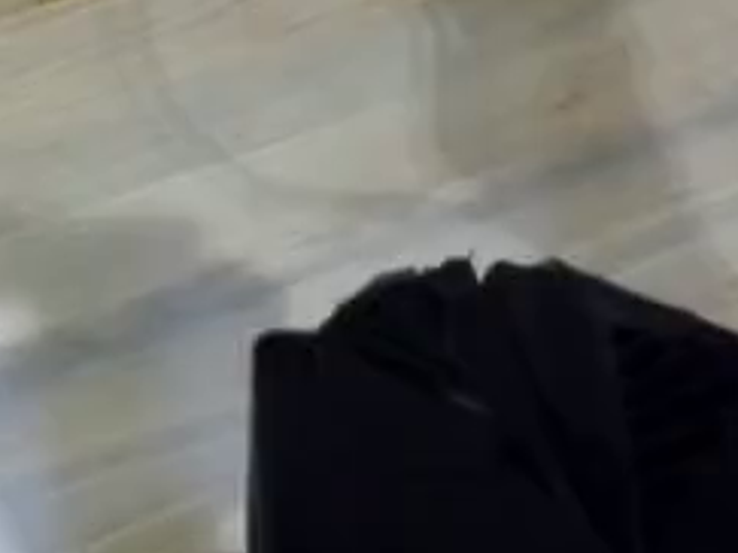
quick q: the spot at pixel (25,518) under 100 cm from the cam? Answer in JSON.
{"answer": true}
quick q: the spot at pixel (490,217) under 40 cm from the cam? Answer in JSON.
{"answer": false}
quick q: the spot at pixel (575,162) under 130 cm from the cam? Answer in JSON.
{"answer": true}
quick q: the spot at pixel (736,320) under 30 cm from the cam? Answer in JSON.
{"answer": false}
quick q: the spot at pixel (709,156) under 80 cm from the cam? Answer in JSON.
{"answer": true}
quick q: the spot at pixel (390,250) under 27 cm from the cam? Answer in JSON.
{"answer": false}
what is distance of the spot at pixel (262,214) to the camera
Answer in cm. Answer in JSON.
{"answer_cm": 50.6}
